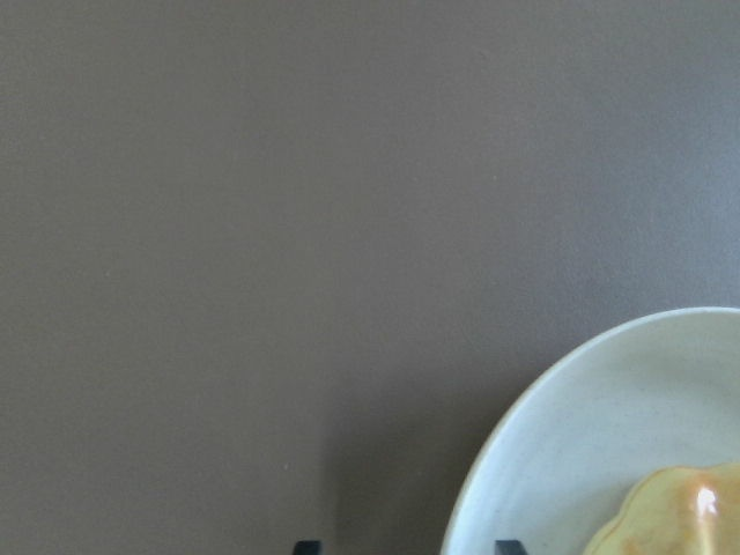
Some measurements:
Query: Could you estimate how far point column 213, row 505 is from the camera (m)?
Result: 0.163 metres
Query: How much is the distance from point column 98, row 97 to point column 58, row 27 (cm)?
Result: 3.0 centimetres
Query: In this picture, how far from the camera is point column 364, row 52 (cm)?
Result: 20.2 centimetres
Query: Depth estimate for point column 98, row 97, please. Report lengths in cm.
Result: 18.2 centimetres
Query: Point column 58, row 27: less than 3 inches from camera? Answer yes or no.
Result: no
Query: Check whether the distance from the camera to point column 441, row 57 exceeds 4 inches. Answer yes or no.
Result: yes
